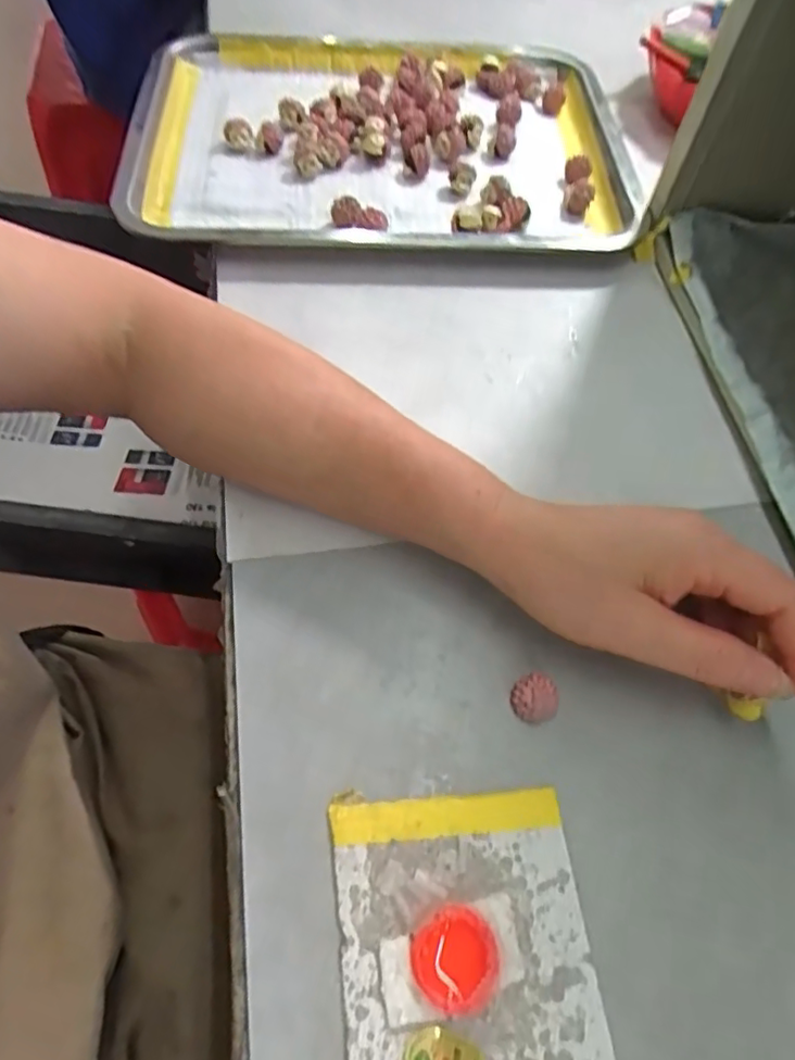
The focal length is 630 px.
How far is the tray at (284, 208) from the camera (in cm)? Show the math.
Edges: (126, 135), (630, 158)
Physical span ≈ 38.6 cm
Span in the image = √((630 − 126)² + (158 − 135)²) = 505 px
Depth = focal length × physical span / span in the image = 630 × 38.6 / 505 = 48.2 cm
